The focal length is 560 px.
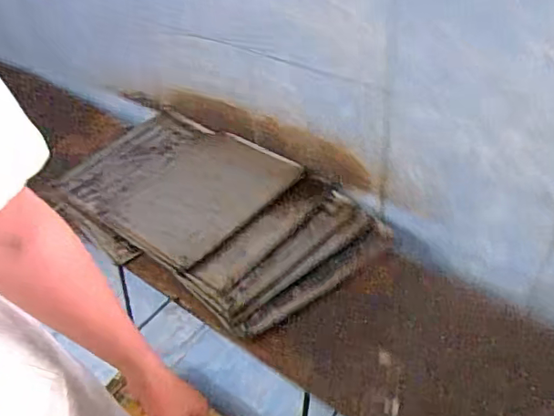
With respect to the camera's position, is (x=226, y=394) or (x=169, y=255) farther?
(x=226, y=394)

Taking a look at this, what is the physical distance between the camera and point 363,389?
3.610 ft

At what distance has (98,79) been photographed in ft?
5.88

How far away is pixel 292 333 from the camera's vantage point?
3.896 feet

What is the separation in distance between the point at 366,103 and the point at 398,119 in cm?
8.4

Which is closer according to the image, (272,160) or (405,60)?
(405,60)

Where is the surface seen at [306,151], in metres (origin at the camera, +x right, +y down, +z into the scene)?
(0.081, -0.153, 1.523)

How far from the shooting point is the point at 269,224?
1403 millimetres

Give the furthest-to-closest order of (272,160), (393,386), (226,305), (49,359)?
(272,160) > (226,305) > (393,386) > (49,359)

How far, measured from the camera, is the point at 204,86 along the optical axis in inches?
61.97

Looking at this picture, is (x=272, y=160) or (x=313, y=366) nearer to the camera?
(x=313, y=366)

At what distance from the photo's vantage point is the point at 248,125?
5.208 ft

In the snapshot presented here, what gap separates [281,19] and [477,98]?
469 mm

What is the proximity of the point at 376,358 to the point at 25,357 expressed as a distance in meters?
0.72

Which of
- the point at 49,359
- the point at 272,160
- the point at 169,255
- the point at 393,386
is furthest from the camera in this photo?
the point at 272,160

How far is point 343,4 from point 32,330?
0.88m

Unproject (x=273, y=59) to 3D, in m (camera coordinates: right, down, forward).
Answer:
(-0.008, -0.362, 1.363)

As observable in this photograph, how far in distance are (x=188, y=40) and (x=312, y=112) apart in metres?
0.38

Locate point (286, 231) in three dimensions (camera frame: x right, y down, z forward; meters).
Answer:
(0.024, 0.057, 1.376)

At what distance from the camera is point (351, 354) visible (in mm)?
1144

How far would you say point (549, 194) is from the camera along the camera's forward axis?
1.17m

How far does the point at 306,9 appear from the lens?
1.22 metres

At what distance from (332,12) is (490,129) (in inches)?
16.54
